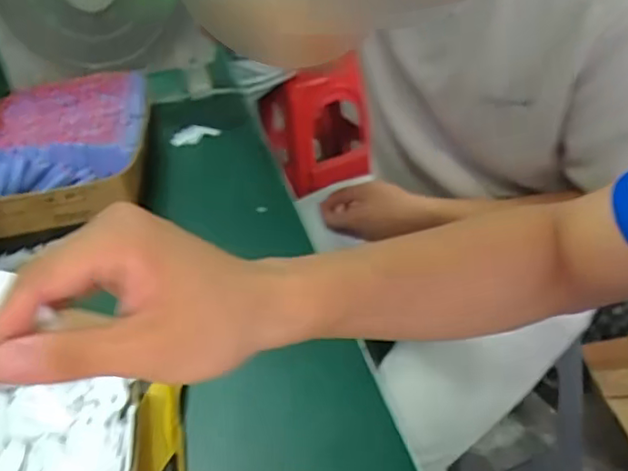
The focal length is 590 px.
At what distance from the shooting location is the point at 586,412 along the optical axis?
1.270 meters

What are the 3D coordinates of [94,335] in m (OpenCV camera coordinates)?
(-0.087, 0.040, 0.228)

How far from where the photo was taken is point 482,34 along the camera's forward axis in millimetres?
768

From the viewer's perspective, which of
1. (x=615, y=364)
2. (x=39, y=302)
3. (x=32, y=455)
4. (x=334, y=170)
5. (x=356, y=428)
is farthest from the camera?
(x=334, y=170)

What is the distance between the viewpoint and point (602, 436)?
4.133 feet

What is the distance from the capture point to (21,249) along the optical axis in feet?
2.149

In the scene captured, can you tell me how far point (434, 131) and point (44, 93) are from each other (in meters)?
0.615

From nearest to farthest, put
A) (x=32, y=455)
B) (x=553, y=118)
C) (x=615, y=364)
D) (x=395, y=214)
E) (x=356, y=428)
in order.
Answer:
(x=32, y=455) → (x=356, y=428) → (x=553, y=118) → (x=395, y=214) → (x=615, y=364)

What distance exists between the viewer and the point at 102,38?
3.328 ft

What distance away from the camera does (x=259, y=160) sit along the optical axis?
3.068 feet

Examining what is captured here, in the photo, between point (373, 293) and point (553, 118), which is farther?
point (553, 118)

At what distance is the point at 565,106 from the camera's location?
64.8cm

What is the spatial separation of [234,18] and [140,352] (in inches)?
47.76

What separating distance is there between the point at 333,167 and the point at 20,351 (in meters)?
1.874

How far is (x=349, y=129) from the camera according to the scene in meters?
2.301

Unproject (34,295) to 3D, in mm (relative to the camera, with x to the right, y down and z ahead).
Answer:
(-111, 24, 226)

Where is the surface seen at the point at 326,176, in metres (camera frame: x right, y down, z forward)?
(0.043, -0.207, 2.091)

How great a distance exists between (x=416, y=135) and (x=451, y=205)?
0.318 ft

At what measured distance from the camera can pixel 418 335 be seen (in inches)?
14.41

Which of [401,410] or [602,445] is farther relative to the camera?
[602,445]

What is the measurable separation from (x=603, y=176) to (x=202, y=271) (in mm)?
547

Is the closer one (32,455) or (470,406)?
(32,455)

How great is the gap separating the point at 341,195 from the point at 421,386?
0.811ft
